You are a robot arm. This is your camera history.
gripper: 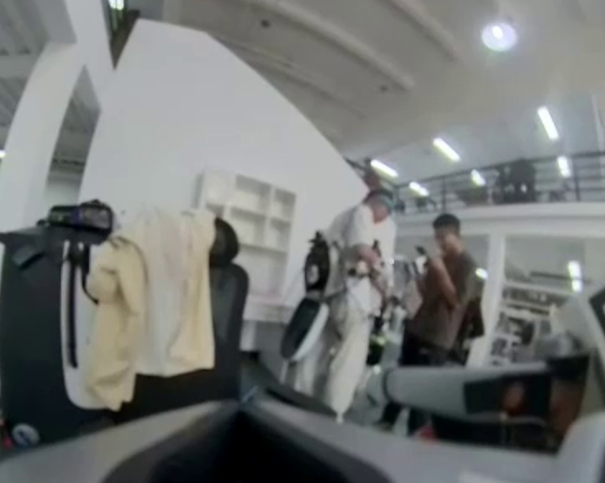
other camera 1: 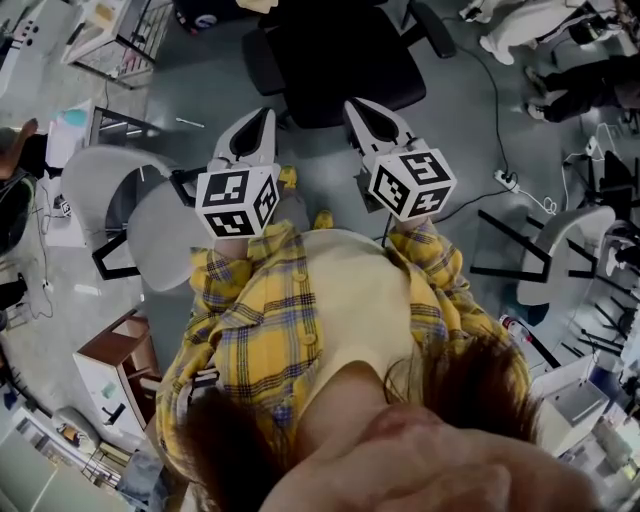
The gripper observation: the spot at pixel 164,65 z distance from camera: 2.18 meters.
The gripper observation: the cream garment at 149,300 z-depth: 0.52 meters.
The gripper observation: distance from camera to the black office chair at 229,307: 0.81 meters.
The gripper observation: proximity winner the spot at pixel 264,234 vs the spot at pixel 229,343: The spot at pixel 229,343.
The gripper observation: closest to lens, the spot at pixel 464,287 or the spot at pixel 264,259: The spot at pixel 464,287.
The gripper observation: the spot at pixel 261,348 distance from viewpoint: 2.49 meters.
